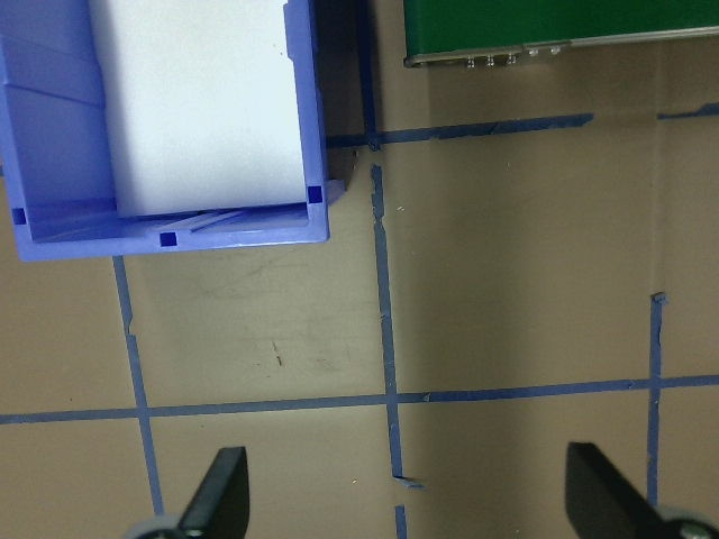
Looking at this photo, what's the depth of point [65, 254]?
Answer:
13.2 in from the camera.
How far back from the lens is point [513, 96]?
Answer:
Close to 17.1 in.
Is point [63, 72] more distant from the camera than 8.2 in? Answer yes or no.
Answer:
yes
